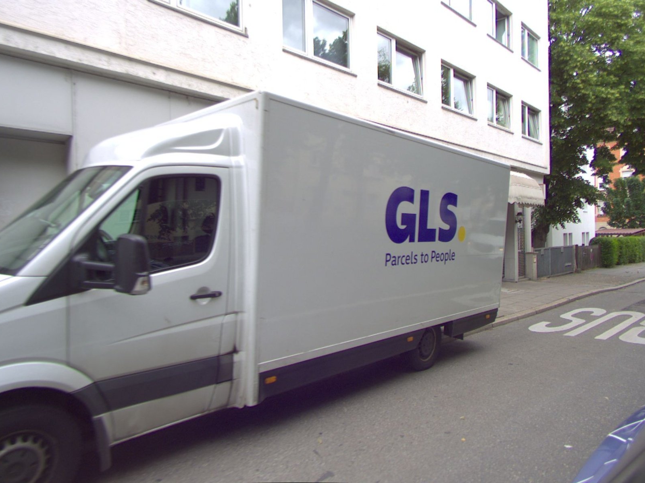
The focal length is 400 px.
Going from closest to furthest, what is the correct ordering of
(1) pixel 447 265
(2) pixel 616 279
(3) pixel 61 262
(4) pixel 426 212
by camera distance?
(3) pixel 61 262, (4) pixel 426 212, (1) pixel 447 265, (2) pixel 616 279

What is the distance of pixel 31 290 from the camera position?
2163 millimetres

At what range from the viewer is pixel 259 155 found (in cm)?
301

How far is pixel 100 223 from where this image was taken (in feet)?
7.84

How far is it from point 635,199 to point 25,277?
153 feet

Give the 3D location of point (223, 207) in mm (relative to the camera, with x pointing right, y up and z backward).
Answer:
(-764, 251, -3020)

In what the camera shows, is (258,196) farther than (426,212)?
No

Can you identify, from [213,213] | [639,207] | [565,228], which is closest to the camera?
[213,213]

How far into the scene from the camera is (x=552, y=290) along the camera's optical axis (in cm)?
1222

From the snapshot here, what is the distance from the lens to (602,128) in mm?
19077

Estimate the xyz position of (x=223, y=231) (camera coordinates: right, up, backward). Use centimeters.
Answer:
(-76, 7, -302)

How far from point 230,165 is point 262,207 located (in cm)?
40

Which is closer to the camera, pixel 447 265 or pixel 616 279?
pixel 447 265

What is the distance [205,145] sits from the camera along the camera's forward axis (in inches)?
118

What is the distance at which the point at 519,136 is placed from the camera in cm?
1464

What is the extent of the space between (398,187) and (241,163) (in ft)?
5.94

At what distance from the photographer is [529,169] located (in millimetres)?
15511

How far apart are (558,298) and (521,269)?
4185mm

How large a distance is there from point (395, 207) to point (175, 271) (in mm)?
2375

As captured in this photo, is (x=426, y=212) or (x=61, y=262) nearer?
(x=61, y=262)

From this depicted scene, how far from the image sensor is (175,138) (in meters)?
2.86

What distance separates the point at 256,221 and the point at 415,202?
6.96 feet

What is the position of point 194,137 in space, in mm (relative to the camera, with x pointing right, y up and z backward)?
(-972, 753, -2957)
